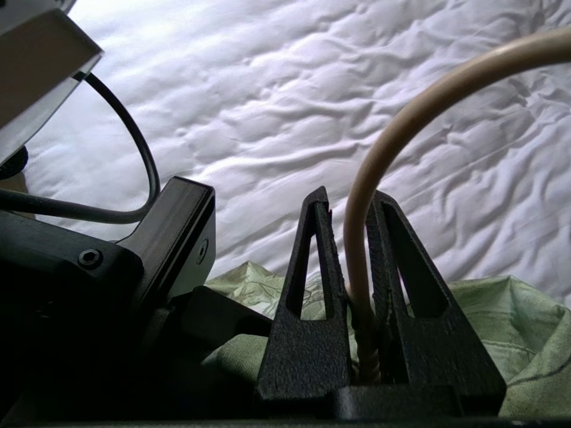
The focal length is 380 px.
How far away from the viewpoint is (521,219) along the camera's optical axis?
475 mm

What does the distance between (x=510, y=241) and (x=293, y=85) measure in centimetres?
36.8

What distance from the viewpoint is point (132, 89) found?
22.39 inches

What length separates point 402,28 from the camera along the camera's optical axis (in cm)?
57.1

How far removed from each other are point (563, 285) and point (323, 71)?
1.422ft

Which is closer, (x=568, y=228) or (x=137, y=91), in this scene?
(x=568, y=228)

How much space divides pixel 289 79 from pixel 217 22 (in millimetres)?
148

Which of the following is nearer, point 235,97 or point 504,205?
point 504,205

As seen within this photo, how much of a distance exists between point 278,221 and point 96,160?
264mm

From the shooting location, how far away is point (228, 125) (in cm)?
54.9

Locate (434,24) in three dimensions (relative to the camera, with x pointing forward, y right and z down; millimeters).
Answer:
(567, 230, -292)

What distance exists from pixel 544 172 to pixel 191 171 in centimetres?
48.2

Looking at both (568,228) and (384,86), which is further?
(384,86)

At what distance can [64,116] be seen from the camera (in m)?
0.566

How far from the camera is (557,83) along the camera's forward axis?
1.743 feet

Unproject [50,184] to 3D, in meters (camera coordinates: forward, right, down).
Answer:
(0.535, -0.311, -0.039)

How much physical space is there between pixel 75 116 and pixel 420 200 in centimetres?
49.4

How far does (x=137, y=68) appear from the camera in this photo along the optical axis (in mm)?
577

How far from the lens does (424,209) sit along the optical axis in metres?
0.494

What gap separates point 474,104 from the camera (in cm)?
52.1

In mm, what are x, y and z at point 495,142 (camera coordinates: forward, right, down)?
(508, 294, -100)
